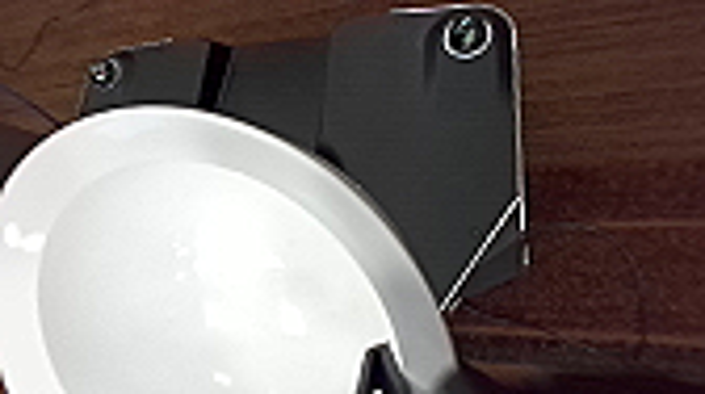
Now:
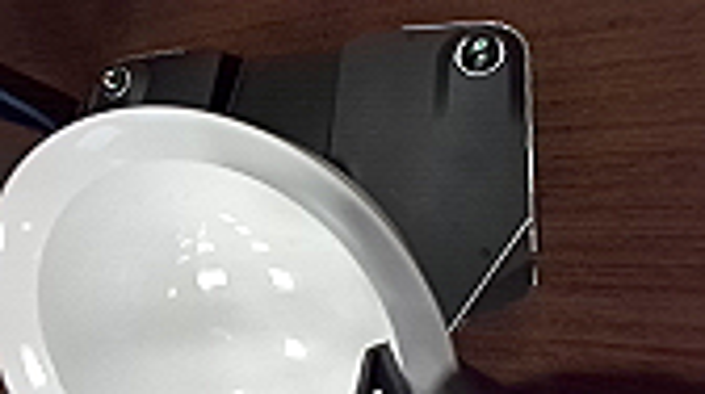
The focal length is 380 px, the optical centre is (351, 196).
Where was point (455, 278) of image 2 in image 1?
[444, 261]
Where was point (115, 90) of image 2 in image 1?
[106, 81]
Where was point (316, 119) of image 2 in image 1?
[307, 107]
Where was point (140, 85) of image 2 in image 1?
[131, 77]
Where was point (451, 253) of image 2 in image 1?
[441, 237]
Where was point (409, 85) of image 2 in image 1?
[397, 71]
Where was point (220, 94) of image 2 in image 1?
[210, 84]
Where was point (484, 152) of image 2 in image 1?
[472, 136]
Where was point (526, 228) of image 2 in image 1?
[514, 210]
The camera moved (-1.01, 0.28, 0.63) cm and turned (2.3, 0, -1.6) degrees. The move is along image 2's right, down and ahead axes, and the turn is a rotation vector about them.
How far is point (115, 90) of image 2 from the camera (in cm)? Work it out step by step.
Same point in image 1: (106, 81)
Lens distortion: small
Corrected for the turn = (106, 81) rotated by (-2.3, 0, 1.6) degrees = (112, 91)
Shift in x = 112 - 115 = -3 px, too small to triangulate
Depth by eye ≈ 59.2 cm
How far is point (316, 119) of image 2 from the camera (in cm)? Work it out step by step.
Same point in image 1: (307, 107)
Lens distortion: small
Corrected for the turn = (307, 107) rotated by (-2.3, 0, 1.6) degrees = (310, 122)
Shift in x = 310 - 316 = -6 px, too small to triangulate
Depth by eye ≈ 51.9 cm
